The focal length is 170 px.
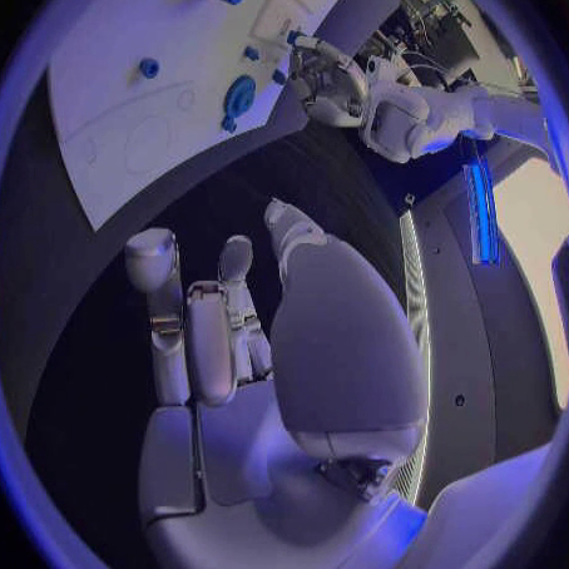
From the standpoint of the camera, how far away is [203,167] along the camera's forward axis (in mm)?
286

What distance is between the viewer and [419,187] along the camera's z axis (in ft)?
6.51

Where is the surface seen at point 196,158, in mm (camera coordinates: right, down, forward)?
(-157, -179, 244)

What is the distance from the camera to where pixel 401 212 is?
236.1cm

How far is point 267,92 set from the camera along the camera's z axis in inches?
9.81

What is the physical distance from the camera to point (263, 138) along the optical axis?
1.414 feet

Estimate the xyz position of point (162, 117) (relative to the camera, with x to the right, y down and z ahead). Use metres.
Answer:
(-0.134, -0.147, 0.121)

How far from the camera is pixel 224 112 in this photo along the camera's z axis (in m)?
0.20

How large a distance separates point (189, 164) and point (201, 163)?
0.03 m

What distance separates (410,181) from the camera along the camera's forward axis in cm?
200.5

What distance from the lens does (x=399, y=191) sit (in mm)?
2187

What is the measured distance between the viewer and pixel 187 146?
0.627 ft

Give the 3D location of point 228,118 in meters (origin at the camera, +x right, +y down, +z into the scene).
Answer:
(-0.090, -0.217, 0.215)

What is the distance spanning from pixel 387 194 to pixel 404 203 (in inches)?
12.30

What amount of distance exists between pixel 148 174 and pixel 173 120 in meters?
0.07
